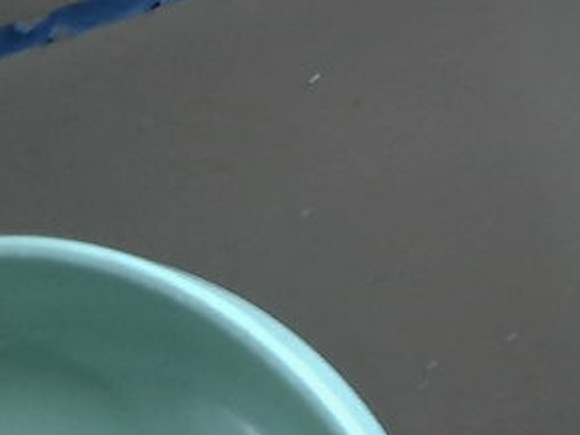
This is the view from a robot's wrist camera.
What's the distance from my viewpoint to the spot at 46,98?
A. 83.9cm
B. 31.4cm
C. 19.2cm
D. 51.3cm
B
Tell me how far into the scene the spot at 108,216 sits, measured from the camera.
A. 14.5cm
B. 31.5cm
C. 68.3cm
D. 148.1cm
B
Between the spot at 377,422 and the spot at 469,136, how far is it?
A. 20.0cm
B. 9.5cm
B
